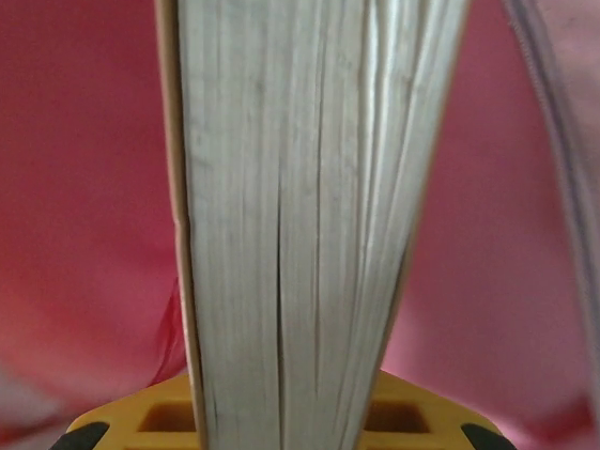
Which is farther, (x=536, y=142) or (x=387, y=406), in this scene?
(x=536, y=142)

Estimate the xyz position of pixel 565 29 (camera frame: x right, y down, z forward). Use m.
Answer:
(0.102, -0.075, 0.162)

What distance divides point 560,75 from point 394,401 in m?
0.154

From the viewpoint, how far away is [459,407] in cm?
7.0

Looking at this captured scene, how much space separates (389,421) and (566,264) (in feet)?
0.459

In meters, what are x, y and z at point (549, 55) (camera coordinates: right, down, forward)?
(0.098, -0.067, 0.165)

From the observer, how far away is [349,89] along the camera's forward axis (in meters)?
0.048

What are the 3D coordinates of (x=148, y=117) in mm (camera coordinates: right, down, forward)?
(-62, -44, 167)

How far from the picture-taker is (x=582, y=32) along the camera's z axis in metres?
0.161

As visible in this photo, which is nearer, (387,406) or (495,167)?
(387,406)

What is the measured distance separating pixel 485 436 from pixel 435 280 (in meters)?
0.121

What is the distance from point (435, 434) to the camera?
0.202ft

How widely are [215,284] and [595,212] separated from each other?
0.560 ft

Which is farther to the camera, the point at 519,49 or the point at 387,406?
the point at 519,49

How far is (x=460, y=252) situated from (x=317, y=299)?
0.467 feet

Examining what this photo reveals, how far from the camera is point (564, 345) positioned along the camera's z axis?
0.579ft

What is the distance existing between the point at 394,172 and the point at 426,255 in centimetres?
13.5

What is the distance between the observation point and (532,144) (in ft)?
0.573

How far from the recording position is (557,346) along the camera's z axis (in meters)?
0.177

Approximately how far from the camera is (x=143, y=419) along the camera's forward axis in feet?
0.213

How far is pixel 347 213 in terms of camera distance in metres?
0.050
